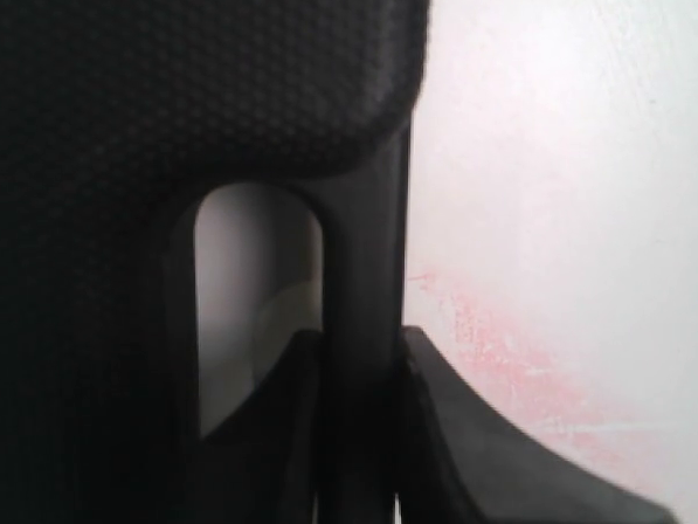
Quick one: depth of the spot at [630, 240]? 138 mm.
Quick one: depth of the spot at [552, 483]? 63 mm.
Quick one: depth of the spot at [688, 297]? 144 mm.
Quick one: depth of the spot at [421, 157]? 128 mm.
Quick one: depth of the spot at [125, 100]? 65 mm.
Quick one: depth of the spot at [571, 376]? 147 mm.
